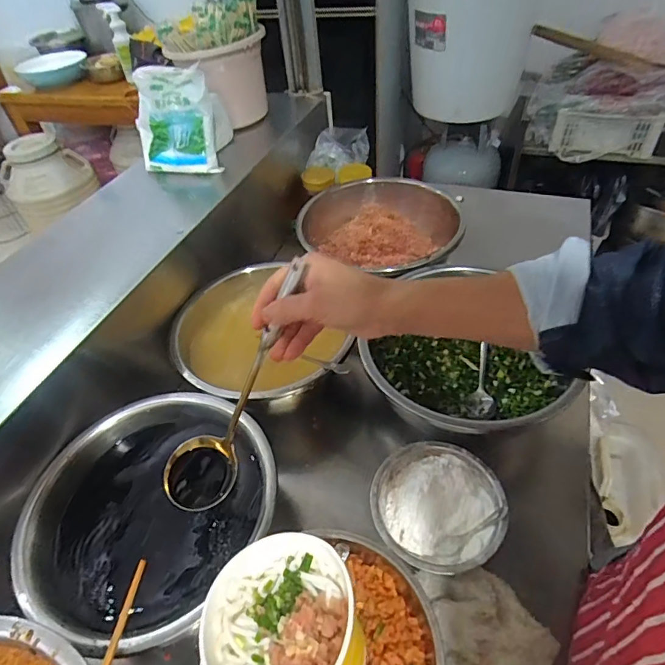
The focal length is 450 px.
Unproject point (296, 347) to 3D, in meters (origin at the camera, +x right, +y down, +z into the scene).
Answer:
(-0.031, 0.013, 0.386)

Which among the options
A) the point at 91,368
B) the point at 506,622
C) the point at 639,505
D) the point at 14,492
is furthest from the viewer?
the point at 639,505

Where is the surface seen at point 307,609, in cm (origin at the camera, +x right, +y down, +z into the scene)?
(-1.8, 20.5, 32.9)

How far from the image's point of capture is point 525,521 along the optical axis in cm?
81.7

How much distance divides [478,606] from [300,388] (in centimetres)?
30.4

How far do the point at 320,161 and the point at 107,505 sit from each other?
2.568 feet

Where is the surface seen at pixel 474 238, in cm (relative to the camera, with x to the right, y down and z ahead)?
(34.2, -22.6, 106.9)

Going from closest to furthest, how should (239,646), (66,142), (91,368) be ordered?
(239,646)
(91,368)
(66,142)

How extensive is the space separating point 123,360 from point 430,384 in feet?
1.58

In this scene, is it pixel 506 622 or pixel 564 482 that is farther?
pixel 564 482

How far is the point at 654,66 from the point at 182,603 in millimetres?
1873

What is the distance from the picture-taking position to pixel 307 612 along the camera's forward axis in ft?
1.07

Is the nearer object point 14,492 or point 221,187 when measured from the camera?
point 14,492

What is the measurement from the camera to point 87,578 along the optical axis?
0.47m

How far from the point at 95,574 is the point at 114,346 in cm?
34.5

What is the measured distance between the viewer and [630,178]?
1.72m

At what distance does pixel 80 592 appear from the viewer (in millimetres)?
463

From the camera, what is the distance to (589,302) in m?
0.34

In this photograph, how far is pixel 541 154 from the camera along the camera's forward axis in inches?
63.63

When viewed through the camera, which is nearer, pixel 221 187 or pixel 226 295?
pixel 226 295

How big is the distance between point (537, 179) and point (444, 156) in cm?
37.1

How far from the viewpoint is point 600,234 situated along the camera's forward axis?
1.74m

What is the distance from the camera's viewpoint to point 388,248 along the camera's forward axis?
0.90 meters
